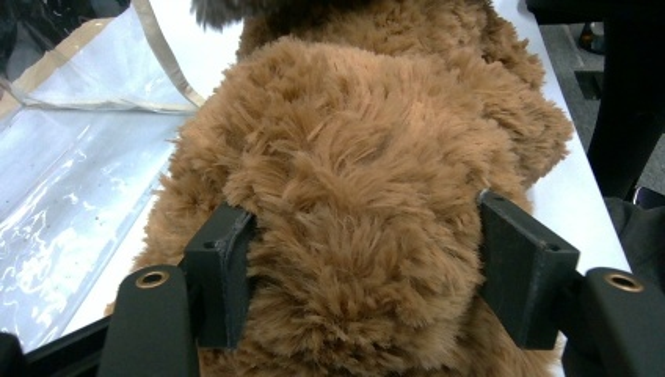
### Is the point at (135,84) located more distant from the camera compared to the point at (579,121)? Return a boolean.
False

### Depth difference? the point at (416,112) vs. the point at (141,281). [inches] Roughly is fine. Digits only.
1

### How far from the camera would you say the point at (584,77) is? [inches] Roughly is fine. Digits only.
47

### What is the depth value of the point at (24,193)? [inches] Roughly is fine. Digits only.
10

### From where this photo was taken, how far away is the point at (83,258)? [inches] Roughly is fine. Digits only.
9

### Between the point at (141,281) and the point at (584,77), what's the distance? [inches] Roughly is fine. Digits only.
60

